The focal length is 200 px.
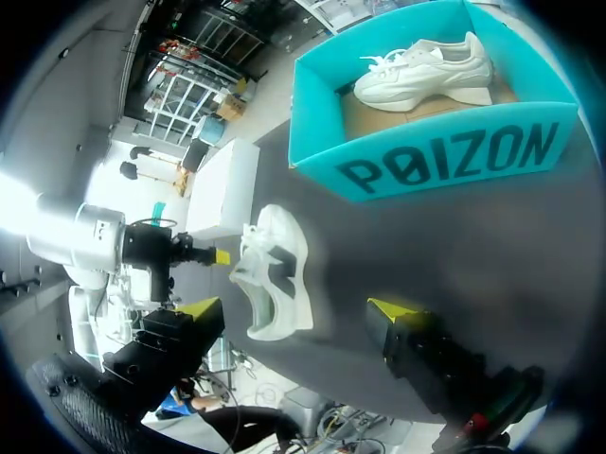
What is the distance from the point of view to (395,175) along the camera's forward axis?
23.4 centimetres

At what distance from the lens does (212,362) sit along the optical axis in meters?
1.63

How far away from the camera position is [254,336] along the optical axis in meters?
0.32

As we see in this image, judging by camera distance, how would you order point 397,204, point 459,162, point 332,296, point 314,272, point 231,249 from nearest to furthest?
point 459,162, point 397,204, point 332,296, point 314,272, point 231,249

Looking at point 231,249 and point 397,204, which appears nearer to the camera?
point 397,204

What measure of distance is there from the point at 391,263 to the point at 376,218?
3.10 inches

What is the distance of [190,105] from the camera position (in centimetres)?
306.6

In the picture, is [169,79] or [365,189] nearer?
[365,189]

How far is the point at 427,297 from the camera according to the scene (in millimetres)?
232

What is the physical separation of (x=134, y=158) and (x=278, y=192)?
15.600 feet

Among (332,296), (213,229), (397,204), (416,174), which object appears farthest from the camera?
(213,229)

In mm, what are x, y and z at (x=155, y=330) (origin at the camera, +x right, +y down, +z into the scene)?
(-60, 44, 61)

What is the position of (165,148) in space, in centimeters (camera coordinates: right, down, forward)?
(-313.6, -190.8, 373.2)

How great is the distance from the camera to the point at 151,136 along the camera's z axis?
3.45 m

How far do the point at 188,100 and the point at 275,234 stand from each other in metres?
4.21

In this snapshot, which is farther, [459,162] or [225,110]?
[225,110]

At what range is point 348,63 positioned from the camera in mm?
303

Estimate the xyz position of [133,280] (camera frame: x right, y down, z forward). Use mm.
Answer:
(-3257, 1041, 2885)

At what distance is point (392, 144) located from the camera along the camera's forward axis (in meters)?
0.17

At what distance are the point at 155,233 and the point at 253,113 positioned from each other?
9.413ft

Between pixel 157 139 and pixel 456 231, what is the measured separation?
5.33 metres

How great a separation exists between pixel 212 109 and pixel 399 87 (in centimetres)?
420.5

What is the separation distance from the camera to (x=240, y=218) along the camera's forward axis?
0.56 m
